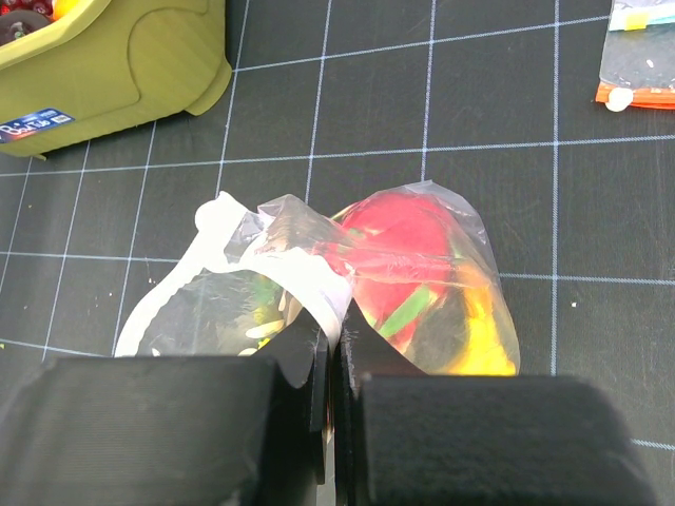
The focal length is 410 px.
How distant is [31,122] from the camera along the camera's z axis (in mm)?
426

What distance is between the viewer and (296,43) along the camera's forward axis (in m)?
0.432

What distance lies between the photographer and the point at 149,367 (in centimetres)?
3.5

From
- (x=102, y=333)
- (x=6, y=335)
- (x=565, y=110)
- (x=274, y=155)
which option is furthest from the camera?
(x=6, y=335)

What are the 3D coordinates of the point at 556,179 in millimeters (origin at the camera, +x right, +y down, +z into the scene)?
(170, -57, 321)

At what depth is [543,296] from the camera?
12.14 inches

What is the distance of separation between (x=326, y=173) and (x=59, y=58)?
23.8 cm

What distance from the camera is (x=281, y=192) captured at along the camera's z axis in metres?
0.404

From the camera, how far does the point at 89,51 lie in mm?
328

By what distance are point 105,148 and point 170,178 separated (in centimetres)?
11.8

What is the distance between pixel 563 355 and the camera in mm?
297

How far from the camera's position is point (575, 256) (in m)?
0.306

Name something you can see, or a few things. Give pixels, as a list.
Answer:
- zip-top bag [427, 279]

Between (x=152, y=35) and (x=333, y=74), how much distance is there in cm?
16.5

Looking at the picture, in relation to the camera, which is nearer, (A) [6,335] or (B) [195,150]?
(B) [195,150]

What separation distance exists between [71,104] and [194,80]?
0.121 m

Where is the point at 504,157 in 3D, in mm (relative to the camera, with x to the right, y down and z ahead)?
(136, -78, 338)

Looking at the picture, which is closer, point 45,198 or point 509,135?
point 509,135
